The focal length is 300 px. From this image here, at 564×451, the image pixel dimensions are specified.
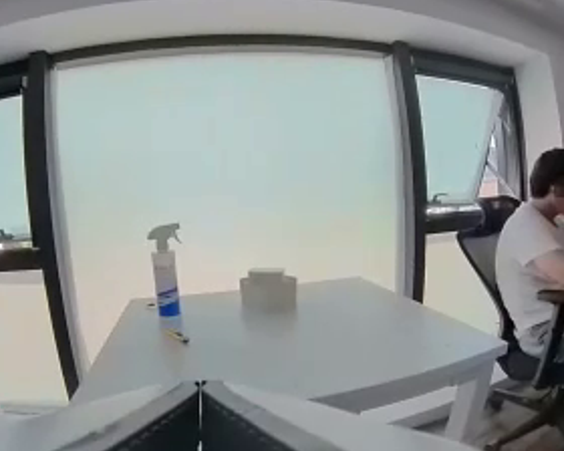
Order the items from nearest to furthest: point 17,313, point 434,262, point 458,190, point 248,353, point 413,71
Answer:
point 248,353, point 17,313, point 413,71, point 434,262, point 458,190

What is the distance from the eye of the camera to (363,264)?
1483 millimetres

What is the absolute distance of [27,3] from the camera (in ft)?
2.33

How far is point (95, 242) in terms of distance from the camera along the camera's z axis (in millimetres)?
1143

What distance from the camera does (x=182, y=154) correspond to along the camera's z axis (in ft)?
4.03

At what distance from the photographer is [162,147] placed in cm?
120.5

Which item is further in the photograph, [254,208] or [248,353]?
[254,208]

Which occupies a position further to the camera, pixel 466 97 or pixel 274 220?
pixel 466 97

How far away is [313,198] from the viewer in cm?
139.5

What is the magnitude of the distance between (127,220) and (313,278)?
0.87 metres

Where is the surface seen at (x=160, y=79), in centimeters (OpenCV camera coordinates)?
(-50.0, -64.7, 118.8)

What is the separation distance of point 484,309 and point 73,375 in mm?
2218

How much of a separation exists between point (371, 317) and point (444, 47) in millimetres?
1443

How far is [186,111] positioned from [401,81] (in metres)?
1.00

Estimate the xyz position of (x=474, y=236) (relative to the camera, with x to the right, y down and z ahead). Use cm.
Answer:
(86.6, 4.1, 133.2)

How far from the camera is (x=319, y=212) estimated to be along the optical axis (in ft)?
4.61

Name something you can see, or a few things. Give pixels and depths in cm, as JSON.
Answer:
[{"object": "pale box-shaped tissue holder", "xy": [262, 292], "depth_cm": 78.3}]

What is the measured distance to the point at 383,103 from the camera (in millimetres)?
1473
